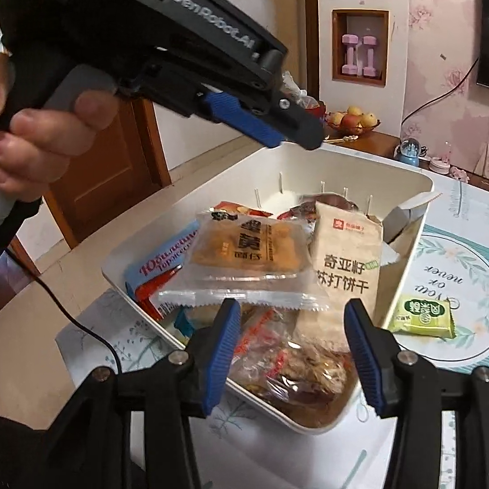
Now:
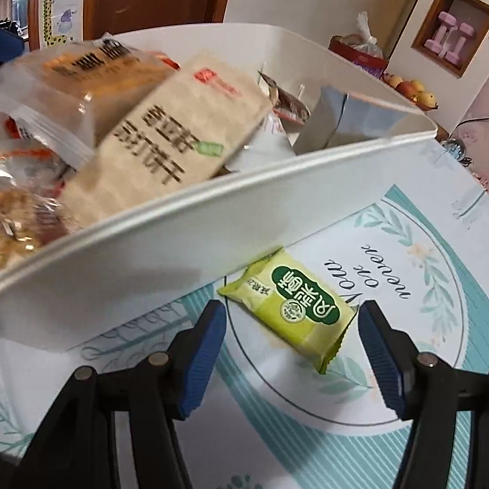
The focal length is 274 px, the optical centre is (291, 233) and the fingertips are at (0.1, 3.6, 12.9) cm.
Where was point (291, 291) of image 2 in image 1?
[418, 310]
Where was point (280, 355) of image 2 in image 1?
[430, 343]
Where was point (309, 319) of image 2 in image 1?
[434, 317]
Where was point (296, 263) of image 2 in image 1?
[409, 296]
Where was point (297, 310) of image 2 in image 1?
[426, 317]
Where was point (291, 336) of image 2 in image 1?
[431, 329]
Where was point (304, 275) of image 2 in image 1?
[417, 299]
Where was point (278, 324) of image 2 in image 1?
[423, 328]
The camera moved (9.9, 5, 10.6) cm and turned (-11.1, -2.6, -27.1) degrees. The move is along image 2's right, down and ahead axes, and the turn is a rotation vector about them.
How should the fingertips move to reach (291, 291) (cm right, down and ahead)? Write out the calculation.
In image 1: (418, 310)
Lens distortion: too large to triangulate
Depth ~ 14.9 cm
Right of the camera = (x - centre x) * depth / focal length = (291 - 291) * 14.9 / 274 = 0.0 cm
Down from the camera = (y - centre y) * depth / focal length = (291 - 233) * 14.9 / 274 = 3.2 cm
Offset = (right, down, depth) - fingertips = (0.0, 3.2, 14.9) - (0.1, 3.6, 12.9) = (-0.1, -0.4, 2.0) cm
Is that point where the fingertips would close? no
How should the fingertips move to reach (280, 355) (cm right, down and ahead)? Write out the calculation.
In image 1: (430, 343)
Lens distortion: too large to triangulate
Depth ~ 14.1 cm
Right of the camera ~ -0.6 cm
Down from the camera ~ 6.8 cm
Offset = (right, down, depth) - fingertips = (-0.6, 6.8, 14.1) - (0.1, 3.6, 12.9) = (-0.7, 3.2, 1.2) cm
Is that point where the fingertips would close? no
